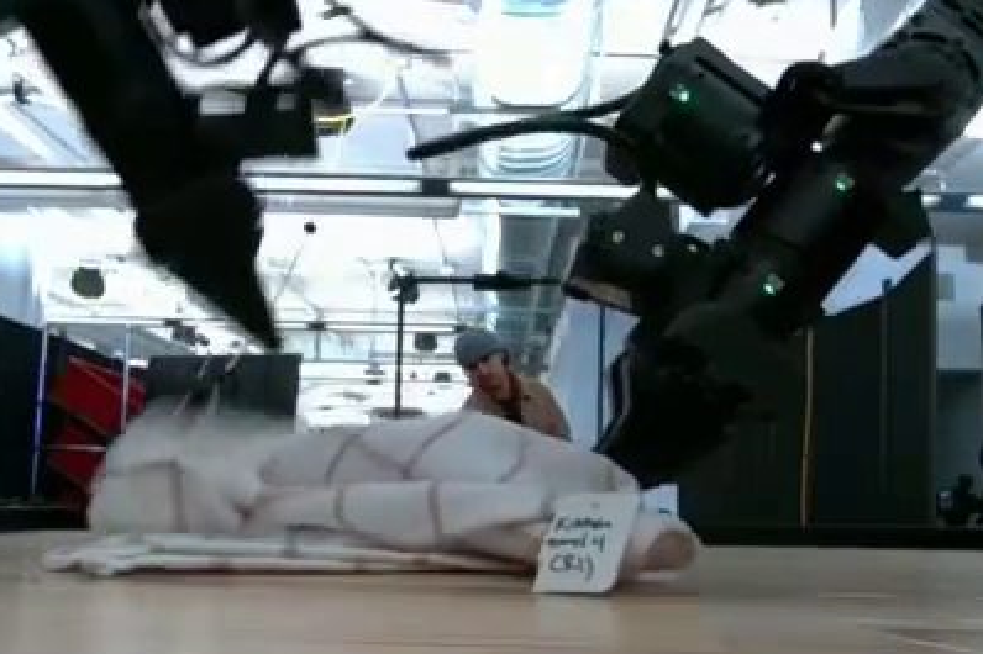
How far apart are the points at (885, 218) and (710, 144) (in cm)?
9.0
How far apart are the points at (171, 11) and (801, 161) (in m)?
0.316
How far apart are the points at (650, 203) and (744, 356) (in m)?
0.091
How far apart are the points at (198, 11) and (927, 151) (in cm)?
35.7
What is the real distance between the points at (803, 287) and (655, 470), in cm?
10.7
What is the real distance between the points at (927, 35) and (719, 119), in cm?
9.6
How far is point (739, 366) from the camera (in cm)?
29.6
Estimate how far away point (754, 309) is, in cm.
36.2
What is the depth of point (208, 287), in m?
0.427
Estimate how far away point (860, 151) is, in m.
0.389
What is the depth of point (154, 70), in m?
0.402
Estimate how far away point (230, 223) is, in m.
0.367
